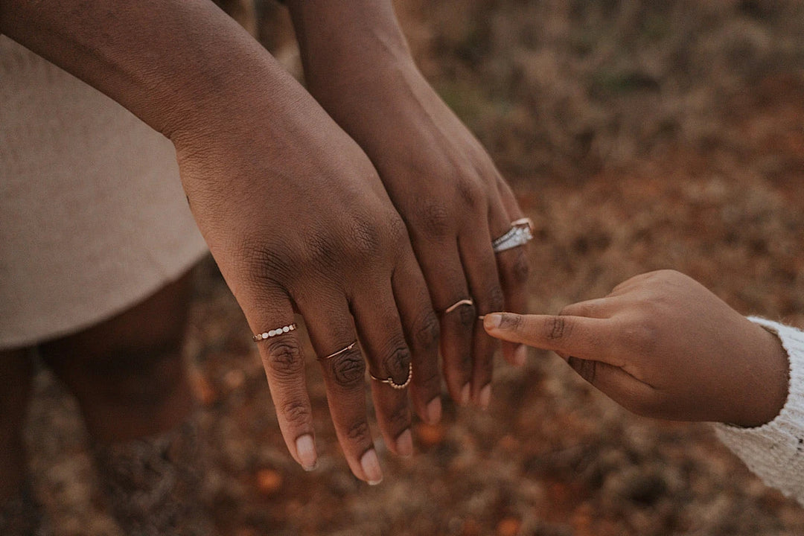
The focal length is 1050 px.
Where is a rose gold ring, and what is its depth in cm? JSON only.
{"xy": [274, 333], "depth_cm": 41.7}
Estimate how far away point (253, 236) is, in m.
0.407
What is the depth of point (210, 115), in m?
0.409
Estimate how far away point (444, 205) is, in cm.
45.1
